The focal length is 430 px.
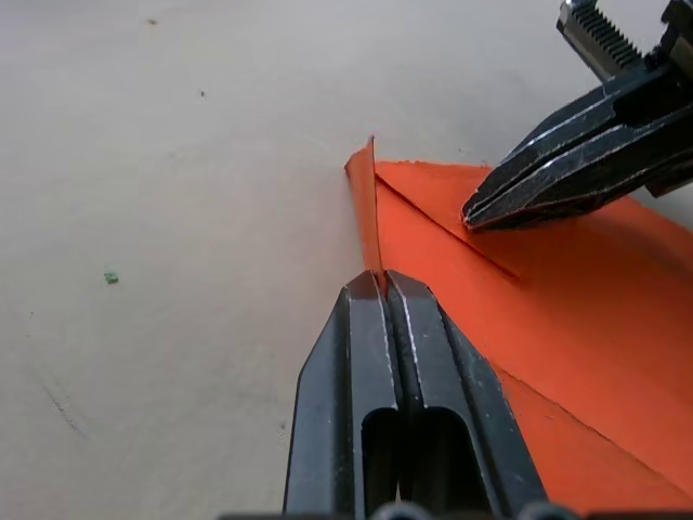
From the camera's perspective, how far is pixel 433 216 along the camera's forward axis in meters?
0.137

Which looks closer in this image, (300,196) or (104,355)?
(104,355)

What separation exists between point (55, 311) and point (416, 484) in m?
0.099

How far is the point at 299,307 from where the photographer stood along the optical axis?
119mm

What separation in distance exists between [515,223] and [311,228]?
65mm

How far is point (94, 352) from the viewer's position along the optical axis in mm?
104

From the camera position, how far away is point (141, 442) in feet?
0.309

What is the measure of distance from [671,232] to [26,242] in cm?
21.4

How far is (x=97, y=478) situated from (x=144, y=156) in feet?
0.318

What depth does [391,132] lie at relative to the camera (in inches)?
6.48

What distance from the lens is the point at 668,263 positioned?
5.77 inches

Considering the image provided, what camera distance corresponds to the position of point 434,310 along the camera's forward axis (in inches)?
2.95

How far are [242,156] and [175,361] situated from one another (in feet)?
0.243

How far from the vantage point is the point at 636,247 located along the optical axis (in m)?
0.147

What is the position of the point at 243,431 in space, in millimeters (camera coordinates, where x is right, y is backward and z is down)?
(-24, -99, 40)

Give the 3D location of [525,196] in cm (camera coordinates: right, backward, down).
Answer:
(5.4, -12.8, -1.9)

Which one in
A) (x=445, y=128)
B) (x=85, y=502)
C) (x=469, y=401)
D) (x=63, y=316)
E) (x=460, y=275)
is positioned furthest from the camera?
(x=445, y=128)

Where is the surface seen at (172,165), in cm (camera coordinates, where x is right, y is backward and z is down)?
(-5.8, -14.1, -3.1)

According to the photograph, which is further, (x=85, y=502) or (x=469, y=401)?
(x=85, y=502)

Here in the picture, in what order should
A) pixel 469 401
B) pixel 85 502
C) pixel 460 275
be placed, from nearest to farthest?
pixel 469 401 → pixel 85 502 → pixel 460 275

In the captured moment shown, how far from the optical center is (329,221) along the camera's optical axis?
0.137 m

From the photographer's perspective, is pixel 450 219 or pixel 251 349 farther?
pixel 450 219
